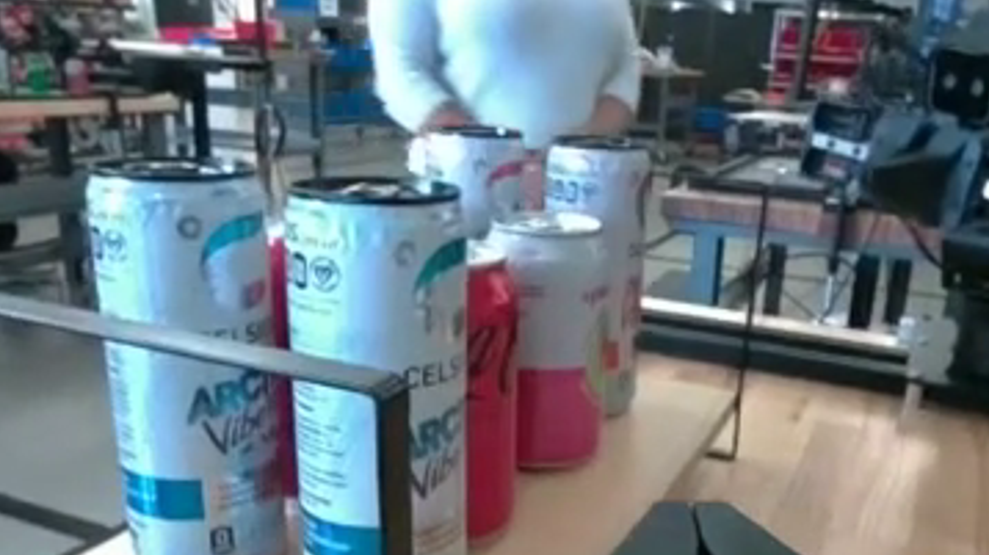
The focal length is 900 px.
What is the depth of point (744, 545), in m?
0.09
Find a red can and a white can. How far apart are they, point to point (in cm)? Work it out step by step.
Red can: at (487, 321), depth ≈ 34.5 cm
White can: at (175, 211), depth ≈ 28.6 cm
Difference in the image plane ≈ 9.7 cm
Depth difference = 34.5 − 28.6 = 5.9 cm
Total distance = √(difference in the image plane² + depth difference²) = √(9.7² + 5.9²) = 11.4 cm
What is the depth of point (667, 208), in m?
1.89
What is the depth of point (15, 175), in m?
3.52
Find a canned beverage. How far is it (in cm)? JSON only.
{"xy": [476, 156], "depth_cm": 49.8}
